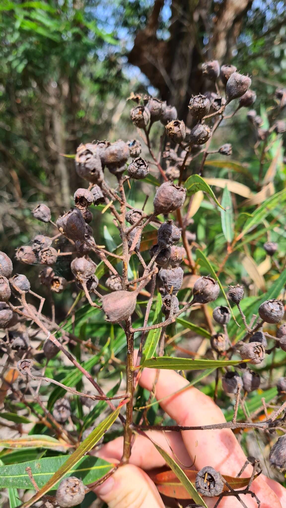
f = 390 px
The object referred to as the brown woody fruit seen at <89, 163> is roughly 1.4 centimetres long.
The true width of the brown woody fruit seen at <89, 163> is 1.0 centimetres.
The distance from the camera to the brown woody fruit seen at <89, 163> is 14.3 centimetres.
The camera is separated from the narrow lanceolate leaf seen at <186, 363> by 16.0 centimetres.
